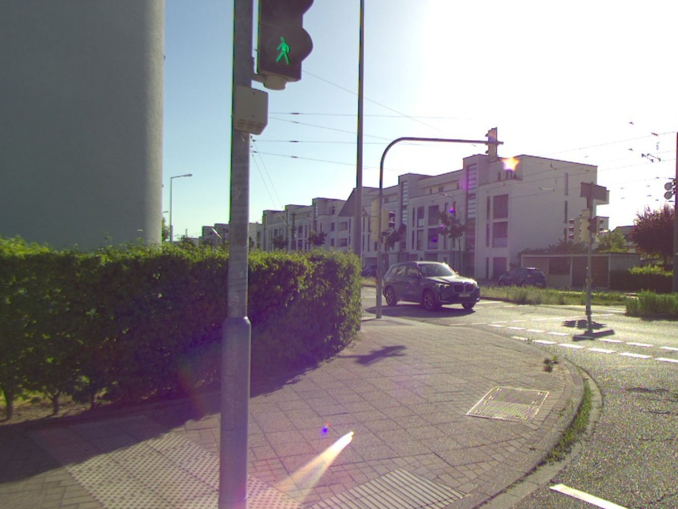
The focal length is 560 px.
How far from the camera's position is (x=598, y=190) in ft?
192

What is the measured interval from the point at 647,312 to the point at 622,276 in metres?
24.5

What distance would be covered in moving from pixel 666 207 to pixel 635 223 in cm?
297

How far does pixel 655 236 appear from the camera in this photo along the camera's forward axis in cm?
4071

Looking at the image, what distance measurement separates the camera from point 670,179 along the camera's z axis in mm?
32394

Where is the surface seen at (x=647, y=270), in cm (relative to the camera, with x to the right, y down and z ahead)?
(2218, 104, 3407)

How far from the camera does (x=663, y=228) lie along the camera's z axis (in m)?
40.4

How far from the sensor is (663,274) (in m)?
33.2

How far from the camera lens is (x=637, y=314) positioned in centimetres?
1472

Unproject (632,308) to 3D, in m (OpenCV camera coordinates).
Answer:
(9.98, 1.61, 16.07)

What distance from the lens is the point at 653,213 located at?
43.6 m

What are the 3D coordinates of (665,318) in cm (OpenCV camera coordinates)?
(956, 167, 1384)

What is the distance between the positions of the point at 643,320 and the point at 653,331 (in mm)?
2501

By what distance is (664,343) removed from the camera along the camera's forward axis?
31.0 feet

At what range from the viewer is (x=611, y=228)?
72.9m
